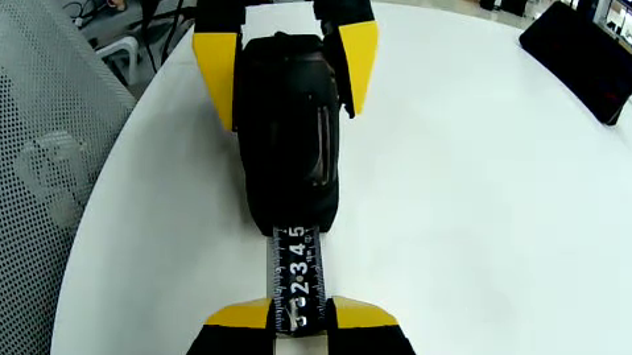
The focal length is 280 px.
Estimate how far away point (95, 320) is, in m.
0.11
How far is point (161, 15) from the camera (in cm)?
81.6
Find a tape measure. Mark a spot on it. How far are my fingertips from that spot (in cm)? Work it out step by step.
Where the fingertips would meet: pixel (301, 296), depth ≈ 12.5 cm
Tape measure: pixel (296, 246), depth ≈ 13.4 cm
Ahead = object depth - fingertip depth = 13.4 - 12.5 = 0.9 cm
Right of the fingertips ≈ -0.3 cm
Down from the fingertips ≈ -2.4 cm
Total distance = sqrt(ahead^2 + right^2 + down^2) = sqrt(0.9^2 + (-0.3)^2 + (-2.4)^2) = 2.6 cm
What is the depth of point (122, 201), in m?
0.17
